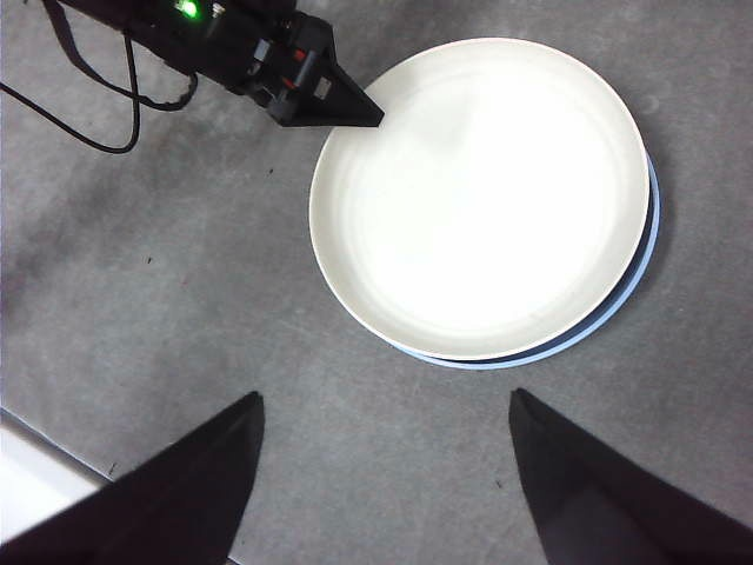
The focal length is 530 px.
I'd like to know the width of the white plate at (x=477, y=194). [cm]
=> 20.8 centimetres
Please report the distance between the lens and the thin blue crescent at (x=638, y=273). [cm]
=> 29.7 centimetres
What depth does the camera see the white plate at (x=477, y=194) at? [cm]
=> 35.1 centimetres
